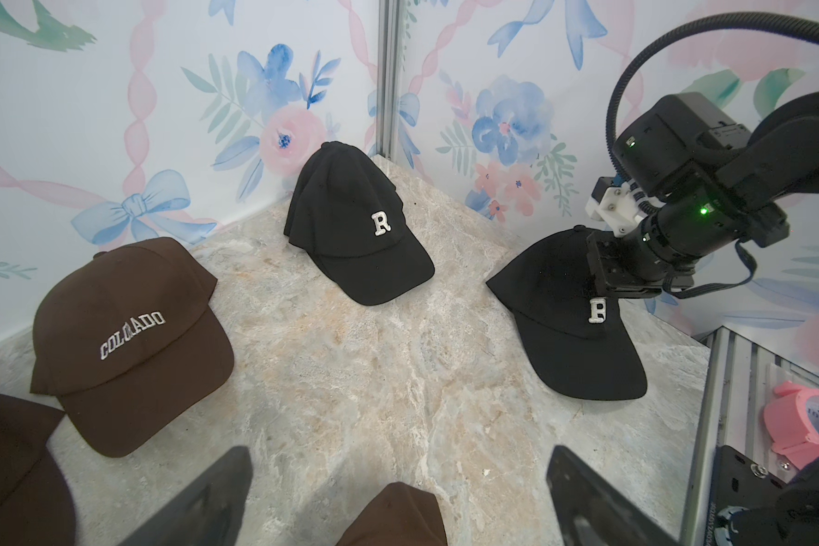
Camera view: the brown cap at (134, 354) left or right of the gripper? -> It's left for the brown cap at (134, 354).
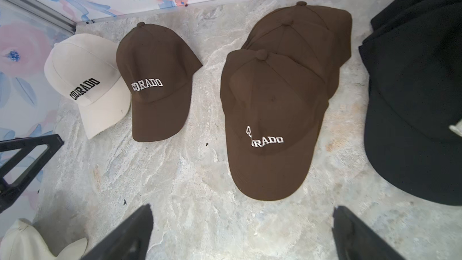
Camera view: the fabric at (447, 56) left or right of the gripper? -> It's right for the fabric at (447, 56).
